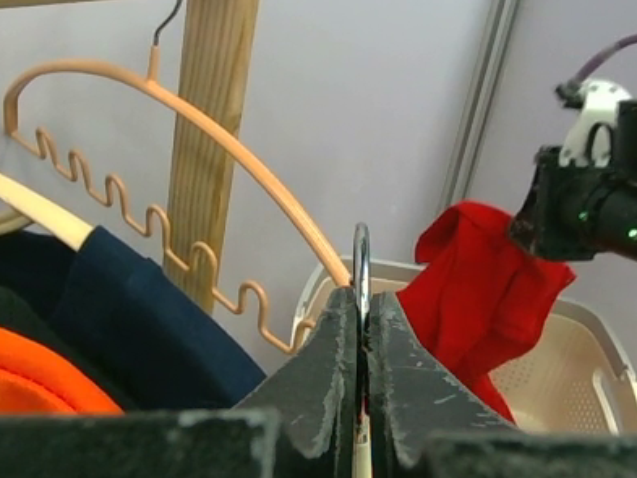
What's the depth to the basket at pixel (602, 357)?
743 mm.
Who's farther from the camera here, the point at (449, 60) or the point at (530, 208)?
Looks like the point at (449, 60).
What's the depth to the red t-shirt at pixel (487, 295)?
I'd say 636 mm.
